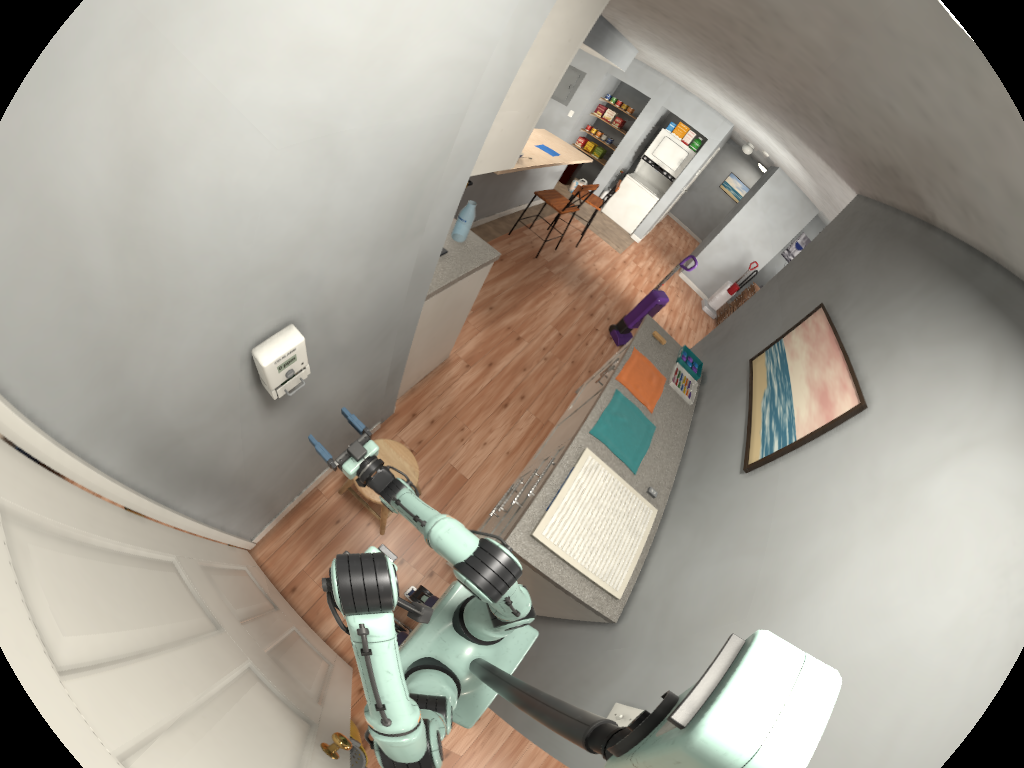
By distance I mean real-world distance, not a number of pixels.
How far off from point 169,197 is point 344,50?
0.31 metres

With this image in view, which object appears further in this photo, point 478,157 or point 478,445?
point 478,445

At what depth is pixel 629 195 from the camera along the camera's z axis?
4.49m

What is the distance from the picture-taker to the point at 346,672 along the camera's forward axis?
1029mm

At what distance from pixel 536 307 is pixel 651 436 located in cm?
184.7

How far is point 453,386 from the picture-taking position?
224.4 centimetres

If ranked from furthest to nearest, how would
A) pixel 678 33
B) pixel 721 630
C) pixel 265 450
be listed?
pixel 678 33 → pixel 265 450 → pixel 721 630

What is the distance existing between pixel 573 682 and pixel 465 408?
1674 millimetres

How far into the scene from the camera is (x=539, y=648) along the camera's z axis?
1.14 metres

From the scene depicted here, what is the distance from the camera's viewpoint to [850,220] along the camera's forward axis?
1101mm

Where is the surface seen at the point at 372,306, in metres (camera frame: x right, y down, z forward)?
(-0.407, -0.226, 0.940)

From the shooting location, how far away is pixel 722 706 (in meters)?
0.10

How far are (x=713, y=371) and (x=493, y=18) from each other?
6.393 feet

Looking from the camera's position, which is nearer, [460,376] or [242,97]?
[242,97]

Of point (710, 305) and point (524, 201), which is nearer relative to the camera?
point (524, 201)

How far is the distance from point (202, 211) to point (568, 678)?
1.48m

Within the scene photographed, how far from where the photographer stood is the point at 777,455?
0.86 meters

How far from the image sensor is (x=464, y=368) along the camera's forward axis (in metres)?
2.35

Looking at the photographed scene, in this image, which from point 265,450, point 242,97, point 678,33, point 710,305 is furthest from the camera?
point 710,305

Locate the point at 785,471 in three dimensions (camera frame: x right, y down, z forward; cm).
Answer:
(82.2, 26.3, 79.3)

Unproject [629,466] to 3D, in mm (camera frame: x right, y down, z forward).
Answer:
(465, 326, 1294)

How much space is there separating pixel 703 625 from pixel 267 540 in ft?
6.08

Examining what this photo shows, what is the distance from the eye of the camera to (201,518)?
0.74m
